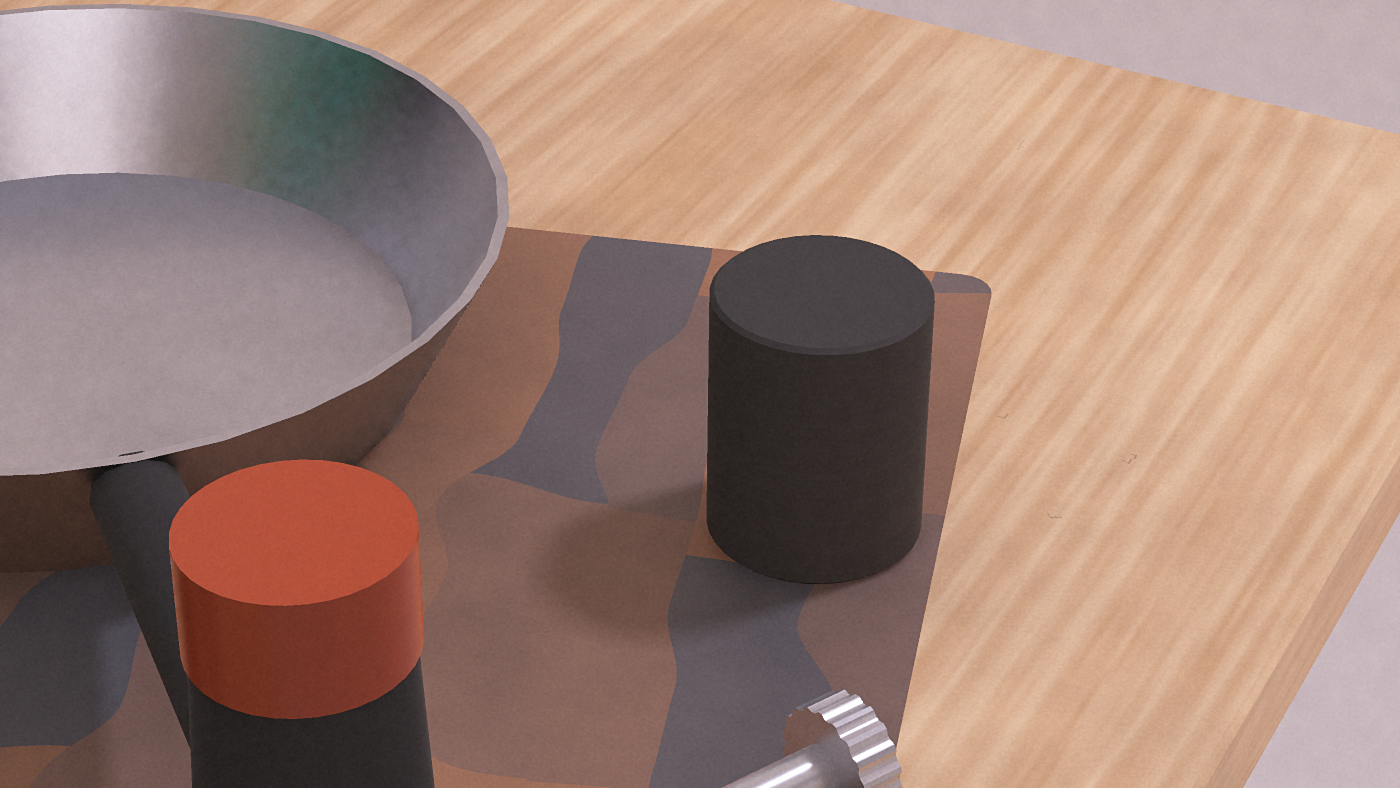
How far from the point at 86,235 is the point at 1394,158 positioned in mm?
384

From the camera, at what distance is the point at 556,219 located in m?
0.90

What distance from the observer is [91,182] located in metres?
0.90

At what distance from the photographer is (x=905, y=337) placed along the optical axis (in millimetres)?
722

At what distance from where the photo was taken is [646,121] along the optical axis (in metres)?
0.95

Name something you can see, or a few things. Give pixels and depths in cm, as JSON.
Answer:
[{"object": "cylinder", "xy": [818, 407], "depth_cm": 72.4}]

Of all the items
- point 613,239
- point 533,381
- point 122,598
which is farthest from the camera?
point 613,239

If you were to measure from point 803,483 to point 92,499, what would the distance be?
0.541ft

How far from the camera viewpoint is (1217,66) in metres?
2.99

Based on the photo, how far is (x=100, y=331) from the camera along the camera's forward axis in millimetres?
837

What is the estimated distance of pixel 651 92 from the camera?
0.96 meters

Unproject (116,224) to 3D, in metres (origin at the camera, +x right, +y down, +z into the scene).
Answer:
(-0.165, -0.048, 0.884)

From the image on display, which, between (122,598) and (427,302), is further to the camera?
(427,302)

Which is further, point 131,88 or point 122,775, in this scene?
point 131,88

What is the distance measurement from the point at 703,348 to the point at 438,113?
0.10 m

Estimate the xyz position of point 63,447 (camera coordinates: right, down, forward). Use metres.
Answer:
(-0.161, 0.014, 0.791)

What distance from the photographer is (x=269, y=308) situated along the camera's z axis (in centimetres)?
84.8

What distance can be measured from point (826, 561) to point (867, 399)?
0.151 feet
